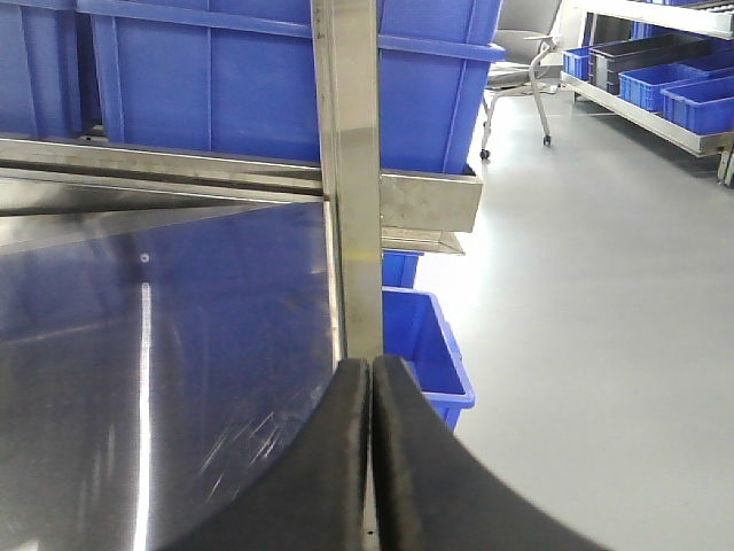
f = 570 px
**Question:** Is the distance from the camera to the steel post at (348, 173) smaller than the distance from the camera to point (593, 233)? True or false?
**Answer:** True

**Question:** Is the distance from the camera to point (116, 185) smaller than the distance from the camera to point (701, 105)? True or false?
**Answer:** True

**Question:** Is the distance from the camera to point (600, 520) smaller than the distance from the camera to point (279, 77)? True or false?
**Answer:** False

